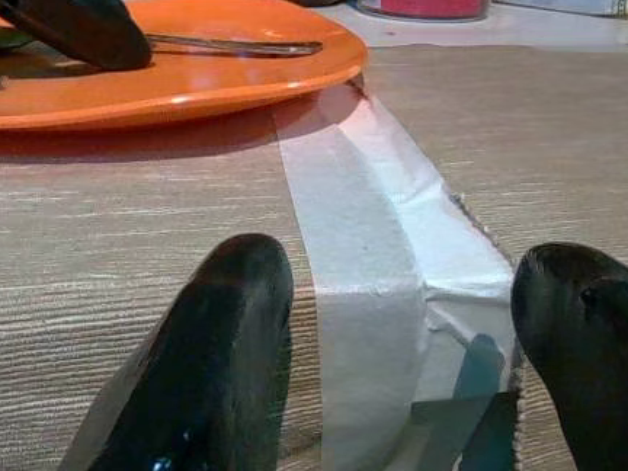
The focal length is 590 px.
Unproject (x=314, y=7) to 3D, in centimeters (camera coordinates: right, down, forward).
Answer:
(0.1, -17.3, 43.9)

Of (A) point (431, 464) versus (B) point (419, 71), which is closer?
(A) point (431, 464)

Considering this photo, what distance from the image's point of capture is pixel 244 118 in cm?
20.3

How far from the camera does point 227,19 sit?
0.308m

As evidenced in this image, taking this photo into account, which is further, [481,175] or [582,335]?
[481,175]

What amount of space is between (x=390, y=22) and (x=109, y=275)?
13.02 inches

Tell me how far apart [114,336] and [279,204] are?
0.176 feet

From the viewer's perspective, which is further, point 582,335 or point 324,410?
point 324,410

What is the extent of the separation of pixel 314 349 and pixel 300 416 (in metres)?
0.016

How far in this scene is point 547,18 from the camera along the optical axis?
423 mm

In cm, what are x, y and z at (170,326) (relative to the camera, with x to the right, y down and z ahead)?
(-1.7, 1.1, 7.4)

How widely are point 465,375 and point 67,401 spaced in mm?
80

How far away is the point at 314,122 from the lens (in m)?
0.201

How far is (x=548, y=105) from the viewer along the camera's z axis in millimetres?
227

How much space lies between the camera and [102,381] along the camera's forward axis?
112 mm

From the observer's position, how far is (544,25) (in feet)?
1.306

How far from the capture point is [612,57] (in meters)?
0.306
